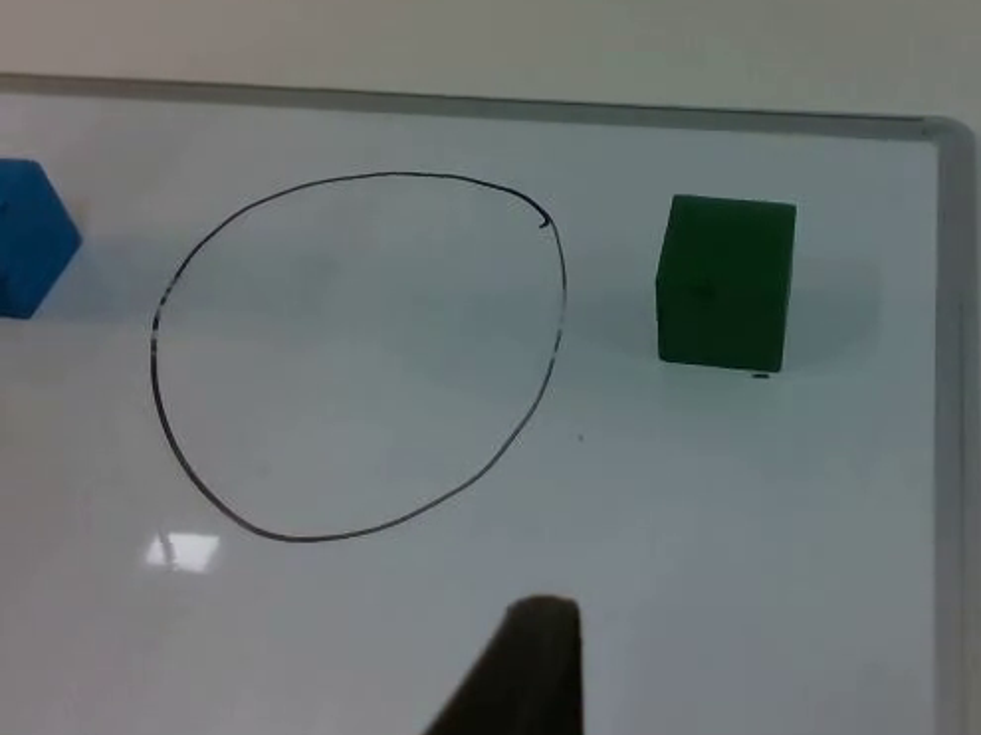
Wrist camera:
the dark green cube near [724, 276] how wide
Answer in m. 0.050 m
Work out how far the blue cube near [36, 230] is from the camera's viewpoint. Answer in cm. 53.7 cm
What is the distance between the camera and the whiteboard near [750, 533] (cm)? 43.6 cm
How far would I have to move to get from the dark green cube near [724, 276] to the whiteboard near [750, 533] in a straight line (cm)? 9.6 cm
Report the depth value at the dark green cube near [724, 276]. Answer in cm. 45.2 cm
